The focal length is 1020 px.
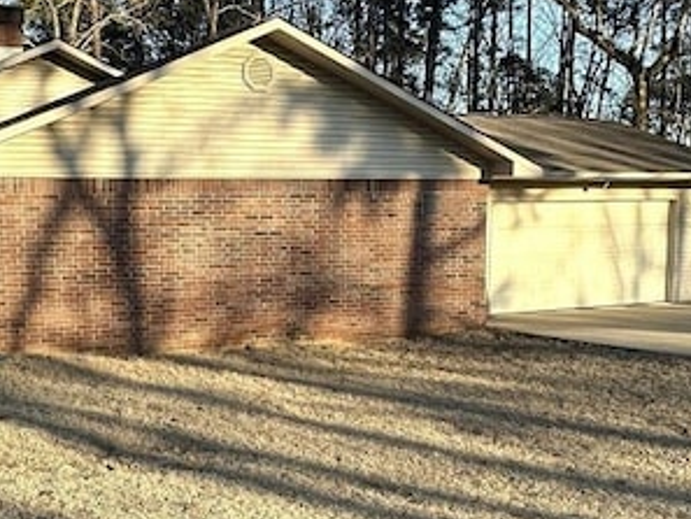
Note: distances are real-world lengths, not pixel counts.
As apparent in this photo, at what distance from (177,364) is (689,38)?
2617cm

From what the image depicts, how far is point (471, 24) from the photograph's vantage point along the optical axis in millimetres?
34495

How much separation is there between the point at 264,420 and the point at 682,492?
3.54 m

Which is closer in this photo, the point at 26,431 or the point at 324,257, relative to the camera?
the point at 26,431

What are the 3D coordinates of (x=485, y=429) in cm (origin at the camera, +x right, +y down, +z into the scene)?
(116, 142, 855)

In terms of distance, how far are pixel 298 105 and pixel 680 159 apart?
8.84m

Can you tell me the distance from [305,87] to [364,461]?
6.91 m

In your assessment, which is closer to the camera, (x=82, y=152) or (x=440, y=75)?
(x=82, y=152)

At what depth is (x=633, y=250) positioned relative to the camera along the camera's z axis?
18507mm

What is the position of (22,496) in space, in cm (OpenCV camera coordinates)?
(-205, 150, 624)

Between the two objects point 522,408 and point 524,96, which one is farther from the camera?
point 524,96

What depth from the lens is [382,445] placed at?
25.9 ft

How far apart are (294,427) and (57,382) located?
307 cm

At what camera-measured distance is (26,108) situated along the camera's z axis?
17.4 m

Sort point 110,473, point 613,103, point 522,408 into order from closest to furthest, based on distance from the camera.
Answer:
1. point 110,473
2. point 522,408
3. point 613,103

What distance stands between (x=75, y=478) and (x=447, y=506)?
98.5 inches

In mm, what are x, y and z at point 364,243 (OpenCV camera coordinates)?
(236, -206, 13842)

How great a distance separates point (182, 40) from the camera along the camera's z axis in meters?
32.3

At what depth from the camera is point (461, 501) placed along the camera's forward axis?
252 inches

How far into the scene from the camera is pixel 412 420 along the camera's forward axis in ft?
29.1

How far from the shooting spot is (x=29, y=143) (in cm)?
1171

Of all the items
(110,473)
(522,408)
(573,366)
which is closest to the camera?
(110,473)

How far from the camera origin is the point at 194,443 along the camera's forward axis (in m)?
7.85
